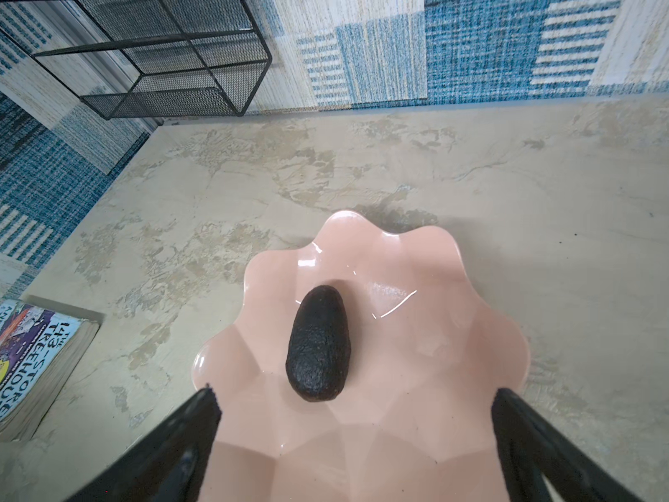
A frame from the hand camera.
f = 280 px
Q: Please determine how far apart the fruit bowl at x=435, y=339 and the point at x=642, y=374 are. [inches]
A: 6.0 in
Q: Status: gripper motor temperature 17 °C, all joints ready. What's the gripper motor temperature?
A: The gripper motor is at 17 °C.
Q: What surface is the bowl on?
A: A pale, mottled stone-look countertop.
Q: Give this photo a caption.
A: A dark, avocado-like object rests in a pink scalloped bowl between two gripper fingers.
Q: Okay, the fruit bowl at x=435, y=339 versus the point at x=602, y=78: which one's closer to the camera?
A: the fruit bowl at x=435, y=339
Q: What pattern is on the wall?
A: The wall has a blue and white patchwork pattern with stripes and a woven look.
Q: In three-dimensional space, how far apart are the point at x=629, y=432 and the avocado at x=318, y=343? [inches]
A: 9.1 in
